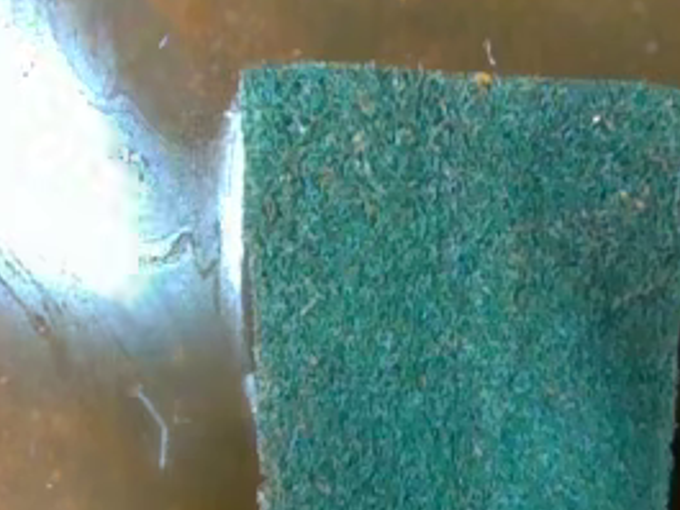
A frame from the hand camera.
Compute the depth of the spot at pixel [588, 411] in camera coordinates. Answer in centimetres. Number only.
10.0
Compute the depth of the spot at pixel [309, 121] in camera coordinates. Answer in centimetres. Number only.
10.4
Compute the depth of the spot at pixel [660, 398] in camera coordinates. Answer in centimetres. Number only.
9.9
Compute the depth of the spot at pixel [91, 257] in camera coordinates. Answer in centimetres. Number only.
12.5
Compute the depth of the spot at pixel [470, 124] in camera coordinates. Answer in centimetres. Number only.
10.1
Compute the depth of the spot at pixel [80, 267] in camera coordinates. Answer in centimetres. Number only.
12.5
